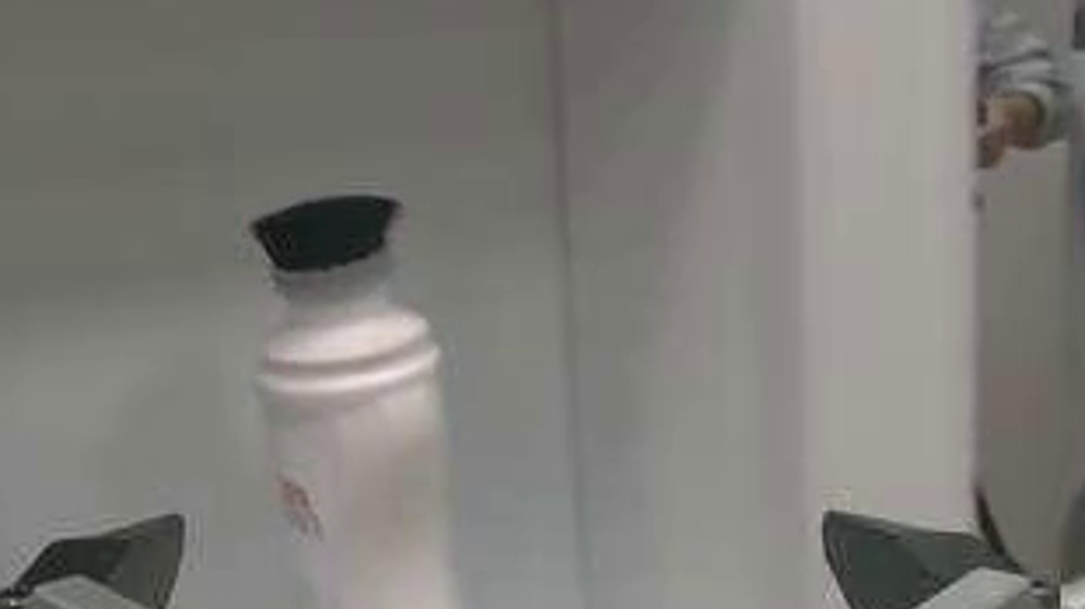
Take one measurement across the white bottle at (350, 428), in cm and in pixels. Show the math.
True size ~ 3.8 cm
Edge pixels: (267, 437), (445, 419)
Size in pixels = sqrt((445 - 267)**2 + (437 - 419)**2) = 179 px
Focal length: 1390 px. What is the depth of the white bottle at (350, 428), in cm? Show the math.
Distance = focal length * true size / size in pixels = 1390 * 3.8 / 179 = 29.5 cm
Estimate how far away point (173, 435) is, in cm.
35.4
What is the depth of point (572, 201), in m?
0.382
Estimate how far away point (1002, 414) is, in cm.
193.1
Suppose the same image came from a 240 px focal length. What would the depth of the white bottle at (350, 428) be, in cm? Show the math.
Distance = focal length * true size / size in pixels = 240 * 3.8 / 179 = 5.1 cm
